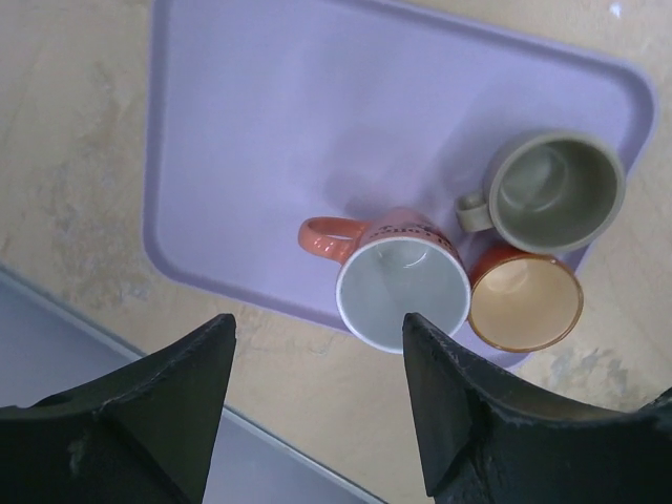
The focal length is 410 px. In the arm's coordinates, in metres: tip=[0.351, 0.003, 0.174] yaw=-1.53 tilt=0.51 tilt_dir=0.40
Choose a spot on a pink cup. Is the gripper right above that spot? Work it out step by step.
Pink cup: pixel (402, 268)
Spot straight below the gripper: (348, 261)
Error right in the picture: about 0.026 m
Error up in the picture: about -0.027 m
Picture right, in the arm's axes = (cos(yaw), sin(yaw)) = (cos(-1.53), sin(-1.53)) = (0.041, -0.999)
Picture up, in the arm's axes = (-sin(yaw), cos(yaw)) = (0.999, 0.041)
Move = error right * picture right + error up * picture up = 0.026 * (0.041, -0.999) + (-0.027) * (0.999, 0.041) = (-0.026, -0.027) m
Goal = tip + move = (0.351, 0.003) + (-0.026, -0.027) = (0.325, -0.024) m
Length of the move = sqrt((-0.026)^2 + (-0.027)^2) = 0.037 m
Lined up (within 0.02 m)? 0.037 >= 0.02, so no
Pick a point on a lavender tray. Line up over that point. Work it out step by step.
Lavender tray: pixel (297, 110)
Spot straight below the gripper: (348, 261)
Error right in the picture: about -0.048 m
Error up in the picture: about 0.072 m
Picture right, in the arm's axes = (cos(yaw), sin(yaw)) = (cos(-1.53), sin(-1.53)) = (0.041, -0.999)
Picture up, in the arm's axes = (-sin(yaw), cos(yaw)) = (0.999, 0.041)
Move = error right * picture right + error up * picture up = -0.048 * (0.041, -0.999) + 0.072 * (0.999, 0.041) = (0.070, 0.051) m
Goal = tip + move = (0.351, 0.003) + (0.070, 0.051) = (0.421, 0.054) m
Length of the move = sqrt(0.070^2 + 0.051^2) = 0.087 m
Lined up to begin with (within 0.02 m)? 0.087 >= 0.02, so no
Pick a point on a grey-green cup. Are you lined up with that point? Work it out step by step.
Grey-green cup: pixel (551, 194)
Spot straight below the gripper: (348, 261)
Error right in the picture: about 0.116 m
Error up in the picture: about 0.023 m
Picture right, in the arm's axes = (cos(yaw), sin(yaw)) = (cos(-1.53), sin(-1.53)) = (0.041, -0.999)
Picture up, in the arm's axes = (-sin(yaw), cos(yaw)) = (0.999, 0.041)
Move = error right * picture right + error up * picture up = 0.116 * (0.041, -0.999) + 0.023 * (0.999, 0.041) = (0.028, -0.115) m
Goal = tip + move = (0.351, 0.003) + (0.028, -0.115) = (0.379, -0.112) m
Length of the move = sqrt(0.028^2 + (-0.115)^2) = 0.118 m
Lined up (within 0.02 m)? 0.118 >= 0.02, so no
